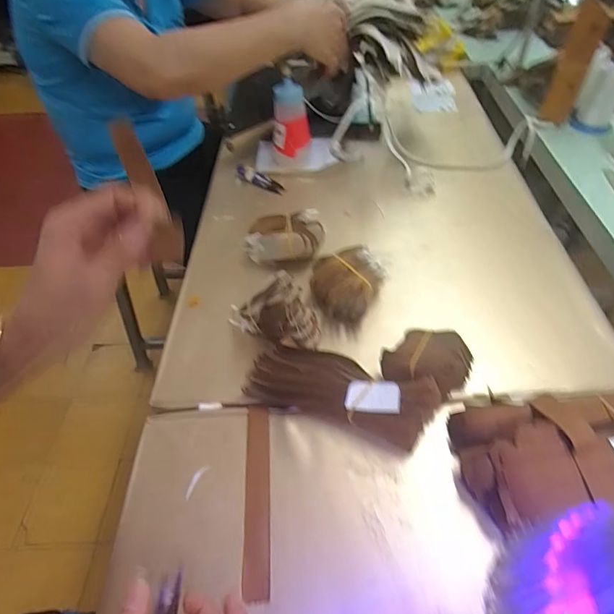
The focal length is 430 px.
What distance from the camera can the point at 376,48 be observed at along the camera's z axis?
2.255ft

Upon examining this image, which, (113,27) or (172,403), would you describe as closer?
(172,403)

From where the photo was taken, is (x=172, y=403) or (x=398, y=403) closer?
(x=398, y=403)

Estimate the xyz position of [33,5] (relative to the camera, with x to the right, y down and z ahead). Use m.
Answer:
(-0.381, -0.422, 0.626)

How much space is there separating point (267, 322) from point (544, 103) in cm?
61.1

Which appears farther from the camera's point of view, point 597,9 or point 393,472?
point 597,9

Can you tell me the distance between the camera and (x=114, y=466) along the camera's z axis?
1142mm

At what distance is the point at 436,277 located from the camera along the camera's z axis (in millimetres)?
566

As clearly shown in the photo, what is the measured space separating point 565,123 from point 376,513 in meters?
0.713

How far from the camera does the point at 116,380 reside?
1.296 m

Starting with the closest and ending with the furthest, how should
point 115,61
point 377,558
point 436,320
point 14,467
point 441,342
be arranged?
point 377,558 → point 441,342 → point 436,320 → point 115,61 → point 14,467

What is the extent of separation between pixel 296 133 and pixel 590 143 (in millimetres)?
502

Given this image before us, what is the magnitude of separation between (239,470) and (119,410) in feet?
3.212

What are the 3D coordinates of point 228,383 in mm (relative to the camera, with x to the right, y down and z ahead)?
(-84, 83, 466)

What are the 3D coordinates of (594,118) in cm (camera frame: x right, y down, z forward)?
(50.0, -32.5, 72.5)

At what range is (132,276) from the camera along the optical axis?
141.6 cm

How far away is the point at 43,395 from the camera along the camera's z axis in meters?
1.275

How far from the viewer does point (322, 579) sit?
33.5 centimetres

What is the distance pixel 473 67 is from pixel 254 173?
53.4 cm

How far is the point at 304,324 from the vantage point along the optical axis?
1.517 ft

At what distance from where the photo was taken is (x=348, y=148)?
29.74 inches

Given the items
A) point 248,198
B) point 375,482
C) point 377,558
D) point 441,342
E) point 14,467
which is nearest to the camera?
point 377,558

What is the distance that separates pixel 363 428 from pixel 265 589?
15.4 cm
